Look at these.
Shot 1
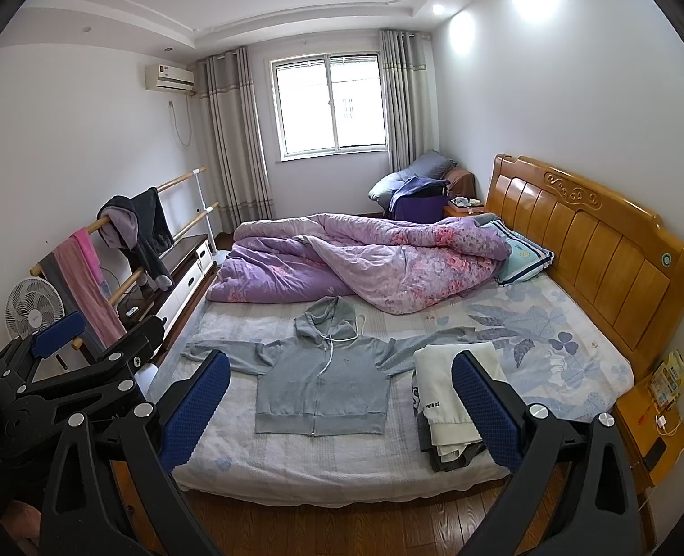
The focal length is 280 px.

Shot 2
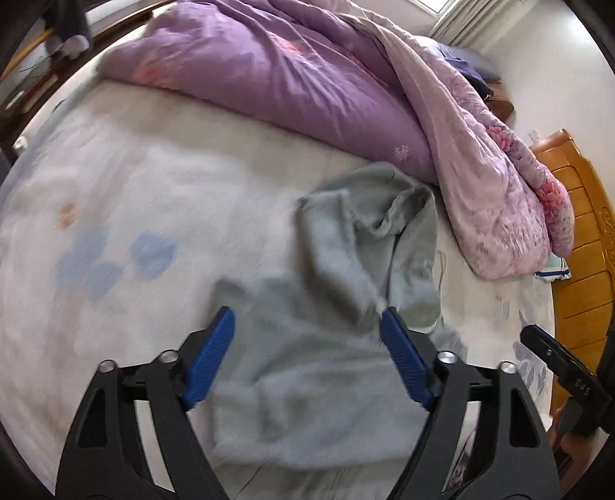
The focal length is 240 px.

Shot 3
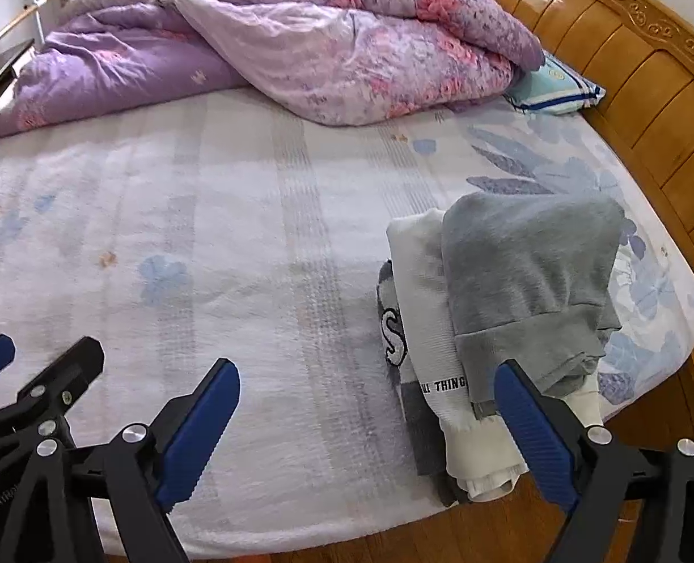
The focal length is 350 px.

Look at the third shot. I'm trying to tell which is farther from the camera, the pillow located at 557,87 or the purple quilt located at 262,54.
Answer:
pillow
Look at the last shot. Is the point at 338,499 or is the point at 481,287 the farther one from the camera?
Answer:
point at 338,499
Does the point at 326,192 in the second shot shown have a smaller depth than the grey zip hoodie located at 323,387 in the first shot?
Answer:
yes
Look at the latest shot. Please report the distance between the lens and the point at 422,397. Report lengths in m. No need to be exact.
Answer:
0.4
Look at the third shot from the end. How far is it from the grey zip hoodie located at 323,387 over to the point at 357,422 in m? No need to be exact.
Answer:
0.2
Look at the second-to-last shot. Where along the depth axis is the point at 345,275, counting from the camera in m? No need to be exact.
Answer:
0.3
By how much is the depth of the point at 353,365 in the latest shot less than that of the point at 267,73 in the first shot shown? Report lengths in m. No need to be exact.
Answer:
2.3
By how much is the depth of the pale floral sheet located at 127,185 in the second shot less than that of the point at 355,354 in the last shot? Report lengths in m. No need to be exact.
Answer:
0.2
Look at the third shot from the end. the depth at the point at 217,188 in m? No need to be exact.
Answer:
3.4
